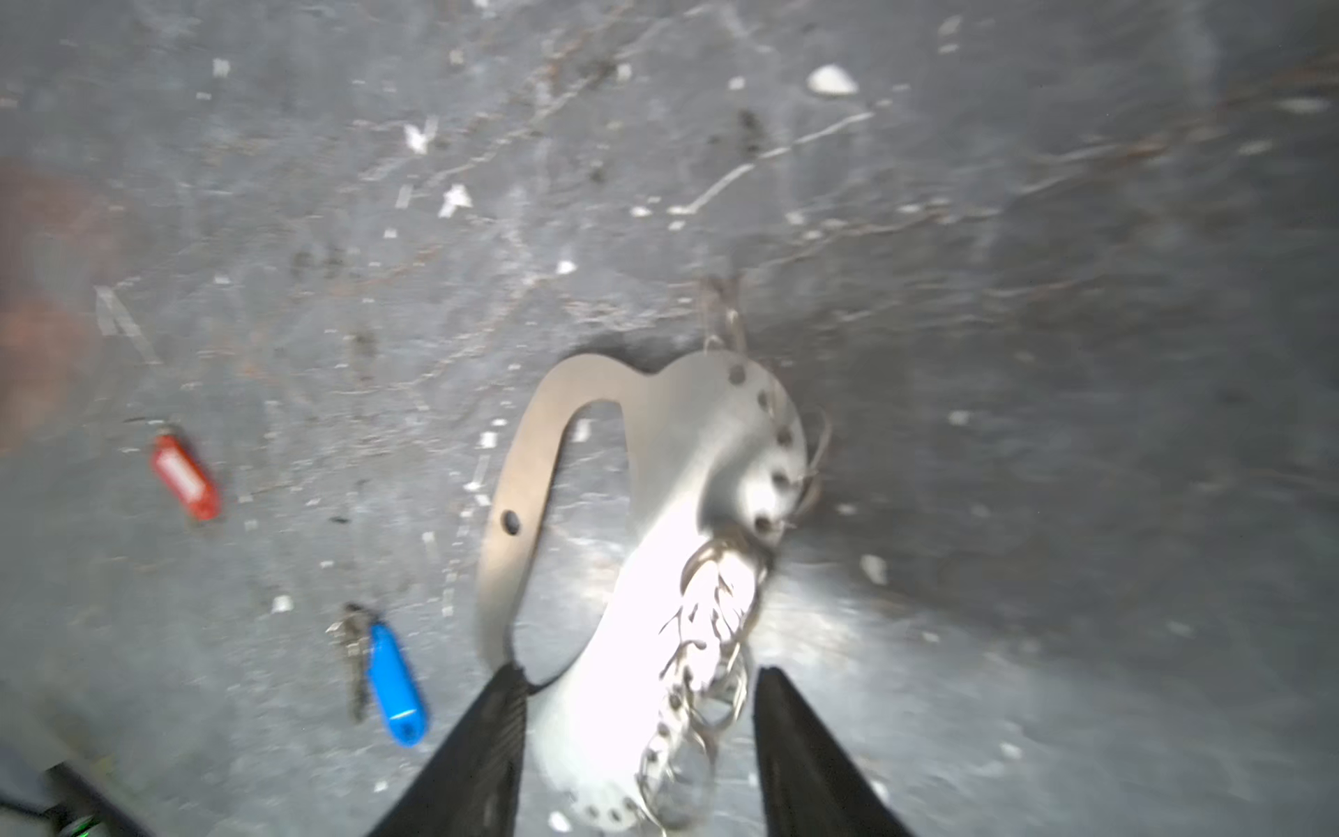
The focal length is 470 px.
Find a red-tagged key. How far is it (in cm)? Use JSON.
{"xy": [178, 469], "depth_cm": 23.7}
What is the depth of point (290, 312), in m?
0.191
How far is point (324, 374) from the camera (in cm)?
18.7
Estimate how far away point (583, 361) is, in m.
0.138
